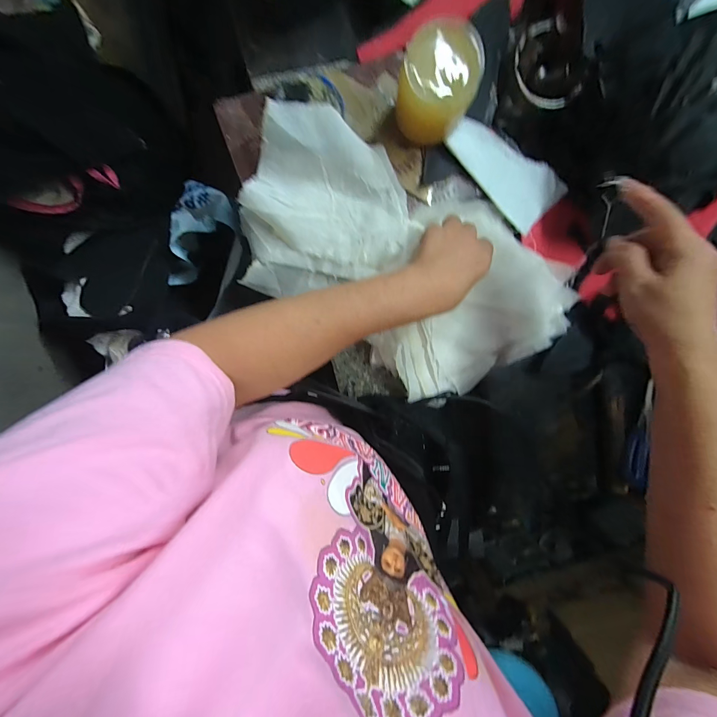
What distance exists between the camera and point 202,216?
519 millimetres

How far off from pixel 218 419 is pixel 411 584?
0.177 metres

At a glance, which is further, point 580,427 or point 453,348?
point 580,427

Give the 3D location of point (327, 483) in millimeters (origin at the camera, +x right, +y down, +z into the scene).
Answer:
(-22, 89, 239)

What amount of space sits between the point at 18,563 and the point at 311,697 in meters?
0.122

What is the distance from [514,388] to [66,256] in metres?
0.764

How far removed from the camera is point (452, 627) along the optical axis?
0.218 m

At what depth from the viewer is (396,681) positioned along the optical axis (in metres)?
0.178

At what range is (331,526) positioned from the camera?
0.221 meters

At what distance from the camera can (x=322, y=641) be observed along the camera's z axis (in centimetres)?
17.3

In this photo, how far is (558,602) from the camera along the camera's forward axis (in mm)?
782

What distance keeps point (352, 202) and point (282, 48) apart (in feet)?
0.709

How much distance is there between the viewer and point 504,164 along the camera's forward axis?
1.316 ft

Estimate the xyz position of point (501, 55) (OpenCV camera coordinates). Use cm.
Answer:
(16.7, -35.2, 38.9)

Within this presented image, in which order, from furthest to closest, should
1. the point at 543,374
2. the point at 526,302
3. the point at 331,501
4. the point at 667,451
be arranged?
1. the point at 543,374
2. the point at 526,302
3. the point at 667,451
4. the point at 331,501

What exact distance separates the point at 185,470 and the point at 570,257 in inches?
19.07

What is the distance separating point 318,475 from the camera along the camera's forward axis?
0.235m

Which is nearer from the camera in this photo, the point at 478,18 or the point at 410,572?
the point at 410,572

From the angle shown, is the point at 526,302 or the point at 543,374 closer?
the point at 526,302

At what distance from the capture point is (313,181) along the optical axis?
0.377 metres

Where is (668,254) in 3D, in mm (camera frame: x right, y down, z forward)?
(229, -77, 247)

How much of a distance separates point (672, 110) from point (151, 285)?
2.222 feet

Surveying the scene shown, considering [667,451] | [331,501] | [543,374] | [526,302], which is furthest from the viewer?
[543,374]
